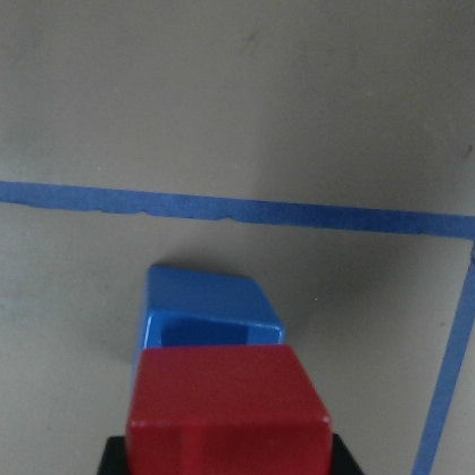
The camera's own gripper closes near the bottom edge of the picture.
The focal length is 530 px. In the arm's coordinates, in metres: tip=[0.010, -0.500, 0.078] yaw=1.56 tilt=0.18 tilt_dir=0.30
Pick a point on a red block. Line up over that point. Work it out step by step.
Red block: pixel (230, 434)
Spot straight below the gripper: (223, 466)
Offset right in the image: about -0.002 m
Offset up in the image: about 0.030 m
Image right, in the arm's axes = (cos(yaw), sin(yaw)) = (cos(1.56), sin(1.56)) = (0.011, 1.000)
Image up, in the arm's axes = (-sin(yaw), cos(yaw)) = (-1.000, 0.011)
Move = offset right * image right + offset up * image up = -0.002 * (0.011, 1.000) + 0.030 * (-1.000, 0.011) = (-0.030, -0.002) m
Goal = tip + move = (0.010, -0.500) + (-0.030, -0.002) = (-0.020, -0.502) m
Length of the move = sqrt((-0.030)^2 + (-0.002)^2) = 0.030 m
Already lined up (within 0.02 m)? 0.030 >= 0.02, so no
